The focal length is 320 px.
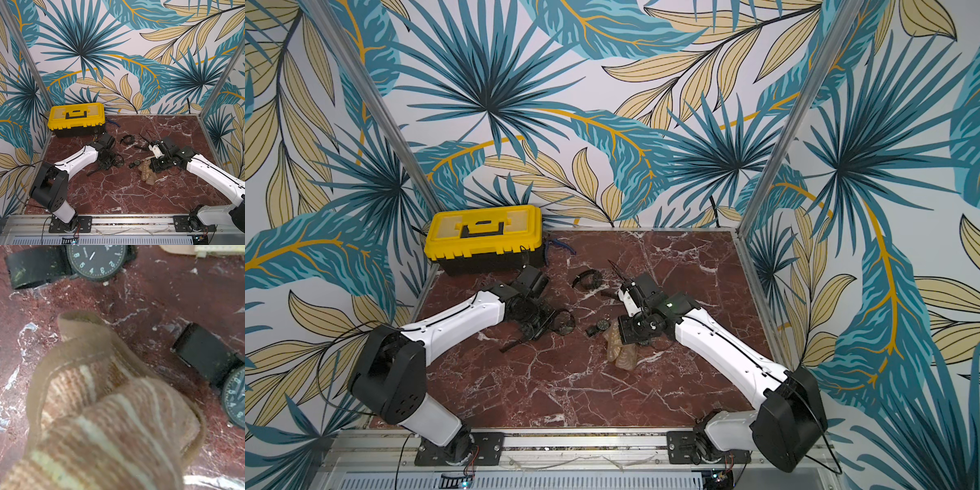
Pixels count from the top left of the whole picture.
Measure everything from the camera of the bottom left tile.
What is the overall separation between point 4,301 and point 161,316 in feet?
0.39

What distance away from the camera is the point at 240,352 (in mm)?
213

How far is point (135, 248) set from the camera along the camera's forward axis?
0.701 ft

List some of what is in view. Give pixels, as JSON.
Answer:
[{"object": "rag", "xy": [97, 461]}]

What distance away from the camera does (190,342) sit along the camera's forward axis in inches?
7.57

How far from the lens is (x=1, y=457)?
251mm

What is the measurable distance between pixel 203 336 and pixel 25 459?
13.7cm

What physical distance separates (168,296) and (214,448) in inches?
3.85

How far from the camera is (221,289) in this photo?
210 mm

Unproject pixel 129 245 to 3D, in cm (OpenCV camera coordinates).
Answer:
(0.3, -7.7, 21.2)

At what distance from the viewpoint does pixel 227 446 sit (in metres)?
0.22

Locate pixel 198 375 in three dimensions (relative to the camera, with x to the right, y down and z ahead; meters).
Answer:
(0.047, 0.005, 0.219)

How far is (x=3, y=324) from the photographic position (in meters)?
0.24

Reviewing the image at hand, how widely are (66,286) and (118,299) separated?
0.04m

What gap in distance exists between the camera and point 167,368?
0.727ft
